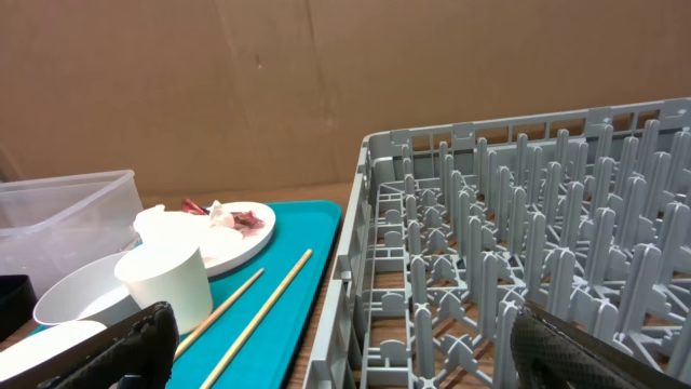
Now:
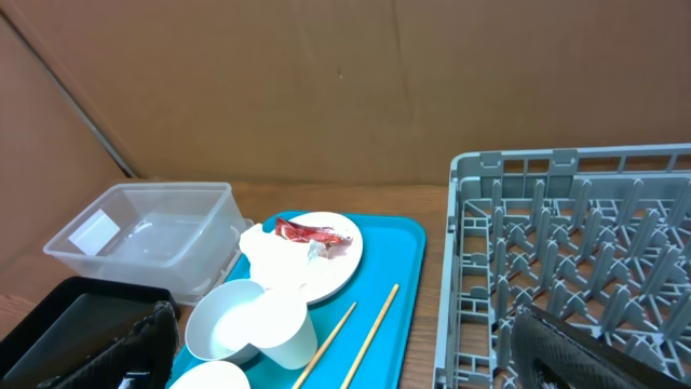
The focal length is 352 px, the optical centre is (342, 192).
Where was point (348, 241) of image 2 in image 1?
[260, 220]
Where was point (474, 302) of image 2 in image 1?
[389, 250]
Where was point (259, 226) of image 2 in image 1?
[160, 207]
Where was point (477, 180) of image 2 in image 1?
[390, 160]
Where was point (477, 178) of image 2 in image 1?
[390, 158]
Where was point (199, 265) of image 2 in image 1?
[77, 242]
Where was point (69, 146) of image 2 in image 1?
out of view
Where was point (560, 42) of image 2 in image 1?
[446, 29]
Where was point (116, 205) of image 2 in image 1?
out of view
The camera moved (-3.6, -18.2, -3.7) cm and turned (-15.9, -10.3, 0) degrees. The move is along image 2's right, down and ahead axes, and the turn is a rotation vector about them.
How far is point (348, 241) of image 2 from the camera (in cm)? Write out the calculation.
Match in image 1: (260, 220)
Lens distortion: small
Without the rotation = (260, 220) rotated by (15.9, 10.3, 0) degrees = (324, 122)
Disparity in y = 122 - 241 = -119 px
Pixels from centre = 122 - 192 = -70 px
Depth = (focal length · move down - pixels from centre · move ahead) / disparity = (352 · (-18.2) - (-70) · (-3.7)) / (-119) = (-6406.4 - 259) / (-119) = -6665.4 / (-119) = 56.0 cm
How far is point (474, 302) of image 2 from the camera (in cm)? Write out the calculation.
Match in image 1: (389, 250)
Lens distortion: small
Without the rotation = (389, 250) rotated by (15.9, 10.3, 0) degrees = (456, 152)
Disparity in y = 152 - 302 = -150 px
Pixels from centre = 152 - 192 = -40 px
Depth = (focal length · move down - pixels from centre · move ahead) / disparity = (352 · (-18.2) - (-40) · (-3.7)) / (-150) = (-6406.4 - 148) / (-150) = -6554.4 / (-150) = 43.7 cm
